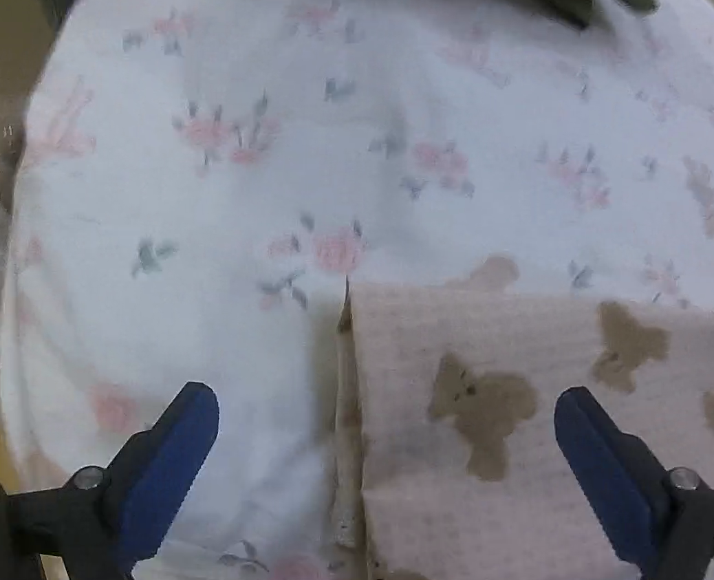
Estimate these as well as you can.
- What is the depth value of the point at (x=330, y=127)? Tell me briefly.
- 0.206 metres from the camera.
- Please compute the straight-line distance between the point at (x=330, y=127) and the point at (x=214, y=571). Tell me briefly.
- 0.209 metres
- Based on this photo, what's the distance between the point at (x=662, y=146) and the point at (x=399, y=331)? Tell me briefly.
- About 0.273 metres.
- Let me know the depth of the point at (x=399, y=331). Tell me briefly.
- Somewhere near 0.163 metres.
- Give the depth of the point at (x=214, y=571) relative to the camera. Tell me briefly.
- Depth: 0.130 metres.
